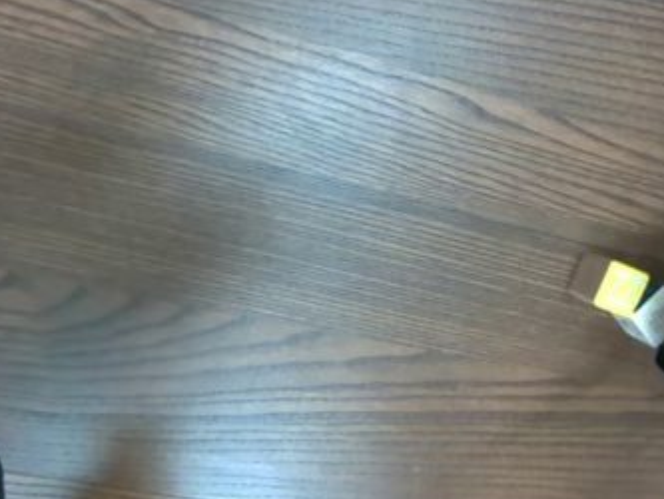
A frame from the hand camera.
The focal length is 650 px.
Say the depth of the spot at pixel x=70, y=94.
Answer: Estimated at 35 cm.
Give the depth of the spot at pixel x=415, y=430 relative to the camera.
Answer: It's about 42 cm away.
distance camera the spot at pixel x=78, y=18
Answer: Roughly 34 cm.
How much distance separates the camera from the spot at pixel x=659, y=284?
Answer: Around 42 cm.
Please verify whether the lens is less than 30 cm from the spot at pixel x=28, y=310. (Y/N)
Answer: N
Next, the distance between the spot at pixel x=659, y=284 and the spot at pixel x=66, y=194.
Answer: approx 37 cm
